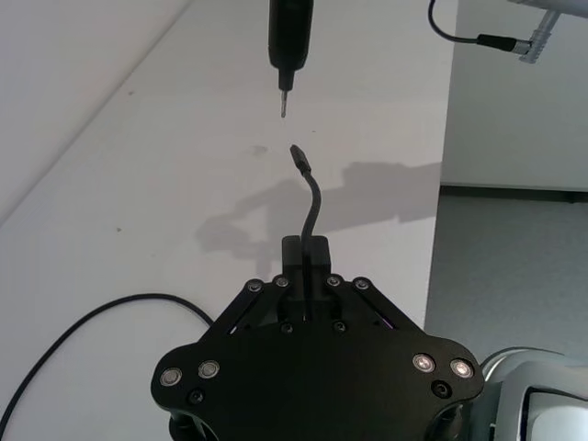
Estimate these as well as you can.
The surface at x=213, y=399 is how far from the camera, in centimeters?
9.2 centimeters.

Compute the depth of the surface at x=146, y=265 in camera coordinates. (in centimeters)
37.3 centimeters.

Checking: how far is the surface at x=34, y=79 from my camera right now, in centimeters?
46.4 centimeters.

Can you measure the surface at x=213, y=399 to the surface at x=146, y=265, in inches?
12.3 inches.

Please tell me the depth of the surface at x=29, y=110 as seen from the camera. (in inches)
18.4 inches.

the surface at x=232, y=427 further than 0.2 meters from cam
Nope.

